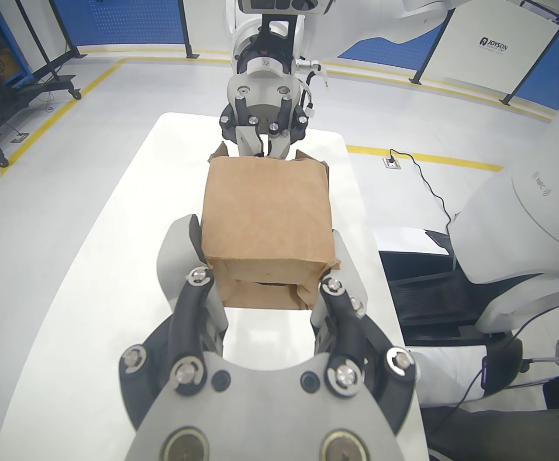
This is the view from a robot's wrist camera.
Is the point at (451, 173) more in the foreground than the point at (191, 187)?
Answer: no
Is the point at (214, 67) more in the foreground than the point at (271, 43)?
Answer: no
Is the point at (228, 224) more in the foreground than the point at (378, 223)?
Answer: yes
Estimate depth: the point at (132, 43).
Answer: Estimated at 7.9 ft.
